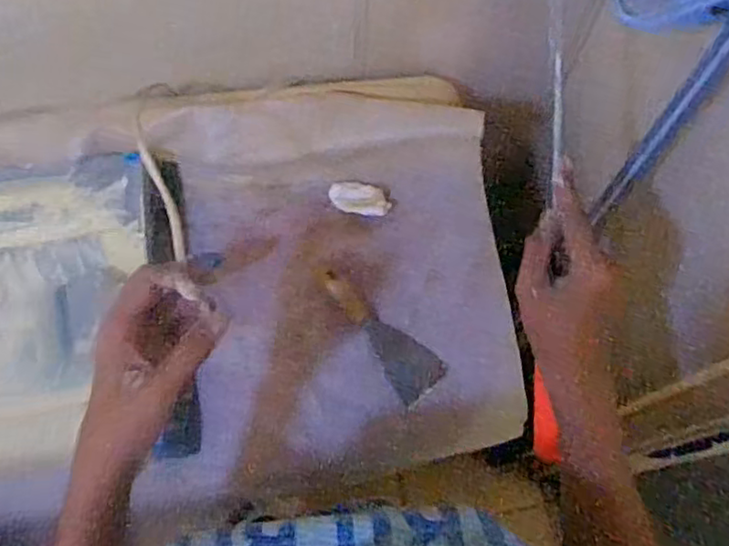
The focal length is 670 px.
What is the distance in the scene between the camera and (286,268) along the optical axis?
0.69 m

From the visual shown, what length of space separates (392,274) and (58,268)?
1.075ft

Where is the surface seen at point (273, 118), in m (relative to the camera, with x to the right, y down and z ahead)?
(-0.094, -0.159, 0.692)

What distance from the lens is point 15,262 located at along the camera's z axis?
655 millimetres

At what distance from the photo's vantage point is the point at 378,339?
2.220 ft

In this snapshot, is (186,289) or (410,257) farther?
(410,257)

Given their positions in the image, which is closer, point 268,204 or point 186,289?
point 186,289

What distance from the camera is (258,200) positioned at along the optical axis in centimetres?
69.4

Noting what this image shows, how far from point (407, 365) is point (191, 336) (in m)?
0.31

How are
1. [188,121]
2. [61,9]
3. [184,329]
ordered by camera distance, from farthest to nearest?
[188,121] > [61,9] > [184,329]

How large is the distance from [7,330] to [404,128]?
43.2 centimetres

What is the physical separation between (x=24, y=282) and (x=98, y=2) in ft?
0.90

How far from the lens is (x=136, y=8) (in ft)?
2.04

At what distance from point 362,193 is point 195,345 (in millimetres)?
321

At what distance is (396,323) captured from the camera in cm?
67.8

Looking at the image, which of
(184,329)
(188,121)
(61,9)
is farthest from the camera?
(188,121)

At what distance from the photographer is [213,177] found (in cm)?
69.2

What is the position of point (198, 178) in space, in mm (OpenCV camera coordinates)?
(-170, -97, 691)

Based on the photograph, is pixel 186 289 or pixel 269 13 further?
pixel 269 13

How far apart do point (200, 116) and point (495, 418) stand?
42.6 cm

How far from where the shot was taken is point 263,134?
0.69 m

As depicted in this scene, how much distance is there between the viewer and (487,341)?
677 millimetres

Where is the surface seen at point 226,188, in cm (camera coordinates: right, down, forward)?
(-14.3, -8.7, 69.3)
